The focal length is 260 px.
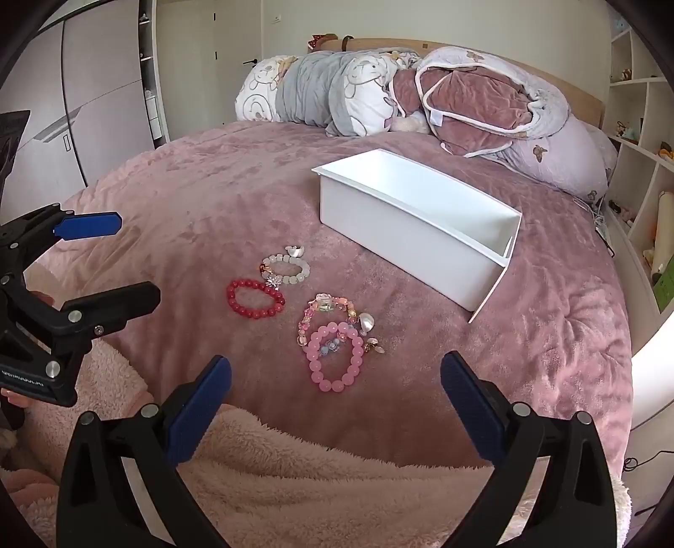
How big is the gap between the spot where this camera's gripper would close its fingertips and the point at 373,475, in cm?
12.8

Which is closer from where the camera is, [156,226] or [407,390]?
[407,390]

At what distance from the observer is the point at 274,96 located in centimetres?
103.6

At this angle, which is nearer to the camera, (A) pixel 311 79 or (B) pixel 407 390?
(B) pixel 407 390

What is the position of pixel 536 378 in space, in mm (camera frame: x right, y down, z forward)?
(236, 115, 222)

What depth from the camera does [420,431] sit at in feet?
0.669

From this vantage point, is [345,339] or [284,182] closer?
[345,339]

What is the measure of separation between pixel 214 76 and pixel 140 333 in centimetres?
318.4

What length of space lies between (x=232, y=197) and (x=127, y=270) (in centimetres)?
22.4

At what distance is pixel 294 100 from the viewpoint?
989 millimetres

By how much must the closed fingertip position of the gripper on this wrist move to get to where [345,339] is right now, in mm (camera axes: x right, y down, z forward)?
(8, 28, 152)

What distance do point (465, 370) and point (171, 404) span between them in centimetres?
10.5

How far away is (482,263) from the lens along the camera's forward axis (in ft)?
0.851

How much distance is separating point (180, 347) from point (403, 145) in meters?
0.764

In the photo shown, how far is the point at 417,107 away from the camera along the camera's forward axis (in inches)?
32.63

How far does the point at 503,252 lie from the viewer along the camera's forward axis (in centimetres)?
33.0

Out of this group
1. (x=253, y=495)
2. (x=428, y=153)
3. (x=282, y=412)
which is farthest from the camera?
(x=428, y=153)

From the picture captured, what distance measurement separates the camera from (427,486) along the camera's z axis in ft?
0.408

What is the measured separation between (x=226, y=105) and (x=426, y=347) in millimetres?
3169

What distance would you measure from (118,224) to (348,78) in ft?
2.996

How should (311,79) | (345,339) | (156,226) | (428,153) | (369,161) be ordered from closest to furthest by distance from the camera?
1. (345,339)
2. (156,226)
3. (369,161)
4. (428,153)
5. (311,79)

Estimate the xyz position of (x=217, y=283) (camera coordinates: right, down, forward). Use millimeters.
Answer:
(-157, 3, 314)

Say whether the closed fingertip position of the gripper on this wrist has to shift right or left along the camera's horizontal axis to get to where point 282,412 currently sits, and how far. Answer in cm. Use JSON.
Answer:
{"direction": "left", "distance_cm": 5.3}

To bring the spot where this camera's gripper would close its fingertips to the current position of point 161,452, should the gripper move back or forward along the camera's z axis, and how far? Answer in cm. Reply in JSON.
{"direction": "back", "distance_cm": 8.5}

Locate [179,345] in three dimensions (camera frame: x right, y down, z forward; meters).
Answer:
(-0.178, 0.073, 0.247)

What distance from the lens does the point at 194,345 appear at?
25.4cm

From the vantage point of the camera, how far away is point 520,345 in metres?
0.261
